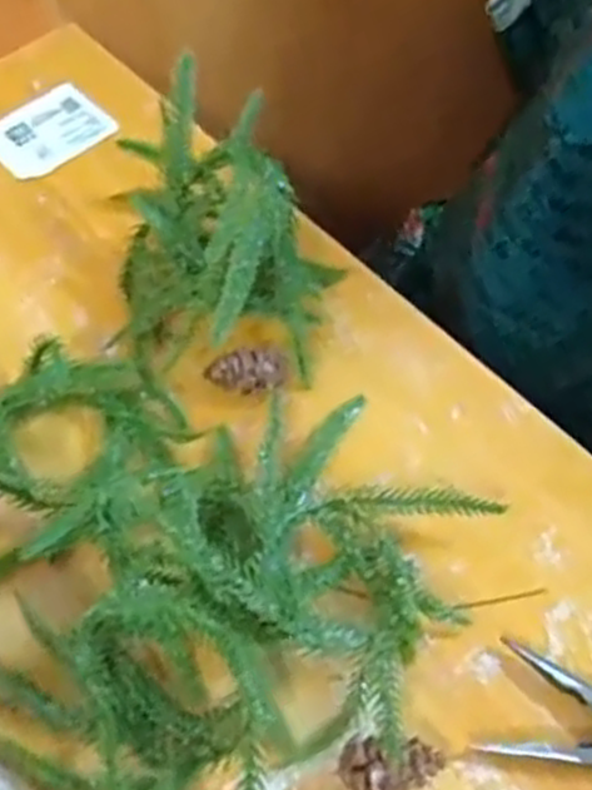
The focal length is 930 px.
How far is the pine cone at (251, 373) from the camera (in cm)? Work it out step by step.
Edge pixels: (203, 374), (288, 366)
True span ~ 3.7 cm
Span in the image = sqrt((288 - 203)**2 + (374 - 366)**2) = 85 px
Distance = focal length * true span / span in the image = 930 * 3.7 / 85 = 40.5 cm
